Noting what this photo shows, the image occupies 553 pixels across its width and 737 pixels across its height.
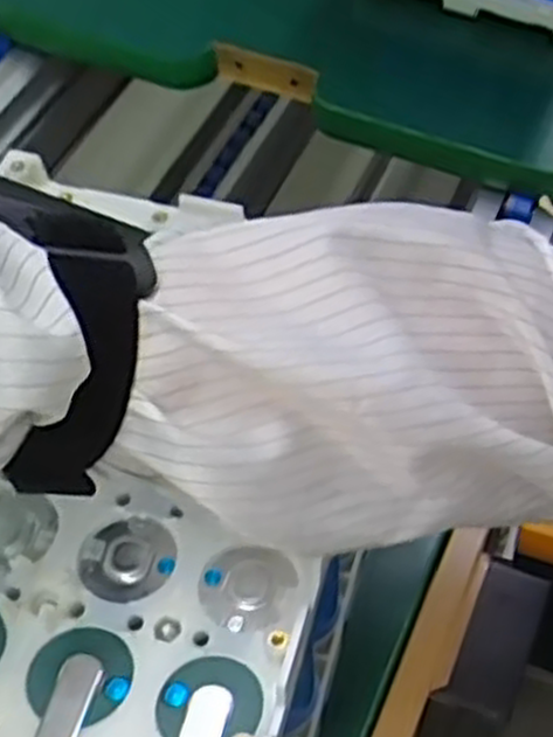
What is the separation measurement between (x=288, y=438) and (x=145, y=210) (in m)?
0.191

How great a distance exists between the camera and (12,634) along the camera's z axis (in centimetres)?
29.9

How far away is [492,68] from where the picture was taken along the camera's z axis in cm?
71.8

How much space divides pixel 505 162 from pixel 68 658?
46.5 centimetres

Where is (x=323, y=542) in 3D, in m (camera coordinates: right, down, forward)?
(0.014, 0.051, 0.266)

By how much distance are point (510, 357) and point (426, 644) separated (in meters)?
0.206

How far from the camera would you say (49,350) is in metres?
0.207

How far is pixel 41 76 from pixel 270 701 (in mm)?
621

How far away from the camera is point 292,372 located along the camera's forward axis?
24.1 cm

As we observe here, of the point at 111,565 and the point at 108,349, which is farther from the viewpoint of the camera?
the point at 111,565

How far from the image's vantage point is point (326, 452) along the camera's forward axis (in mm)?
258

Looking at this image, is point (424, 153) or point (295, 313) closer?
point (295, 313)

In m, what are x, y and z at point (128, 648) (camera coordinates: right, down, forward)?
(-0.048, 0.091, 0.297)

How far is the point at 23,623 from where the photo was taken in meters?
0.301

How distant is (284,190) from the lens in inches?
42.00

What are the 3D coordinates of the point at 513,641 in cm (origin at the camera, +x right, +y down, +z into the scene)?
(11.9, 13.7, 43.9)

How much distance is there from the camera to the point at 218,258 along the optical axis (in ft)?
0.851

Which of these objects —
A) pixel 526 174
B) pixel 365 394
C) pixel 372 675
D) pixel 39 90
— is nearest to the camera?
pixel 365 394

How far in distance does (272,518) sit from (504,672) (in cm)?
23.7

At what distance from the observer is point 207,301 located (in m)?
0.252

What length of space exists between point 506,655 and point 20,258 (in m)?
0.321

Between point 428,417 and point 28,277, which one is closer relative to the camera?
point 28,277

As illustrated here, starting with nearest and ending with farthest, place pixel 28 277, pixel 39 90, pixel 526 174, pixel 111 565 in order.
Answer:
1. pixel 28 277
2. pixel 111 565
3. pixel 526 174
4. pixel 39 90
